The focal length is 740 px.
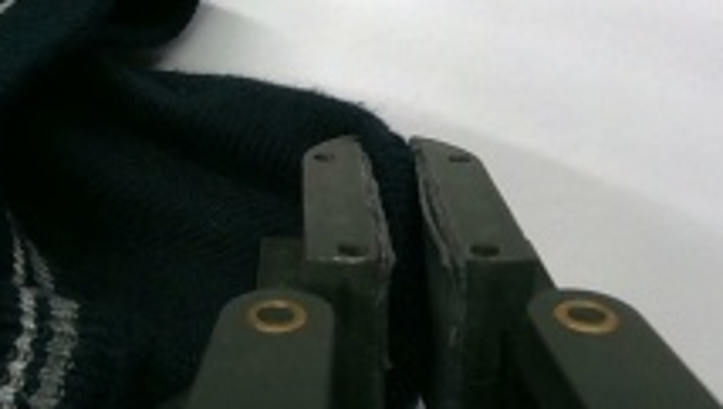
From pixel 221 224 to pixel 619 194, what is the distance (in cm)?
7.9

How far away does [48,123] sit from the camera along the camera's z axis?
141 millimetres

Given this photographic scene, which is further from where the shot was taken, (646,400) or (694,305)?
(694,305)

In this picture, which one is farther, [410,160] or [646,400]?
[410,160]

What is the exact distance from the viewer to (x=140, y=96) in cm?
14.1

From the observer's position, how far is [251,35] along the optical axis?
0.166m

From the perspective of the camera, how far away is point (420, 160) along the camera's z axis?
4.31 inches

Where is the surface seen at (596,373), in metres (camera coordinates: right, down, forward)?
(0.020, 0.014, 0.065)

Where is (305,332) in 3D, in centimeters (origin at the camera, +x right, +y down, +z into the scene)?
(-0.5, 1.2, 7.0)

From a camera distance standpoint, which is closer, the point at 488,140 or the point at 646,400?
the point at 646,400

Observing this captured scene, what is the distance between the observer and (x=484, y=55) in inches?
6.42

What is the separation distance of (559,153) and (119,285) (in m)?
0.090

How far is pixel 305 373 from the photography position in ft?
0.212

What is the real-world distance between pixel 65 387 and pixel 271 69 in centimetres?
8.7

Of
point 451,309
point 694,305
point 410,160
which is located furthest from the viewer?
point 694,305

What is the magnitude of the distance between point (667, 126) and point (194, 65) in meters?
0.103

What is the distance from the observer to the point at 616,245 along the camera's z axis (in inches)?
5.71

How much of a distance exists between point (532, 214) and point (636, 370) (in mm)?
83

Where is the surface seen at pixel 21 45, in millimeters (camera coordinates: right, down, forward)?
(-63, -29, 131)

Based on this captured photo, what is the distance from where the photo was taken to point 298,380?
6.4 cm

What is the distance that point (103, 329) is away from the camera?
0.103 metres

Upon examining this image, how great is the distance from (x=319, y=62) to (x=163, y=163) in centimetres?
4.4

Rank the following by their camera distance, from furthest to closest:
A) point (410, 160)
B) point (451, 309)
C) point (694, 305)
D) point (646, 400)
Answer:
point (694, 305), point (410, 160), point (451, 309), point (646, 400)
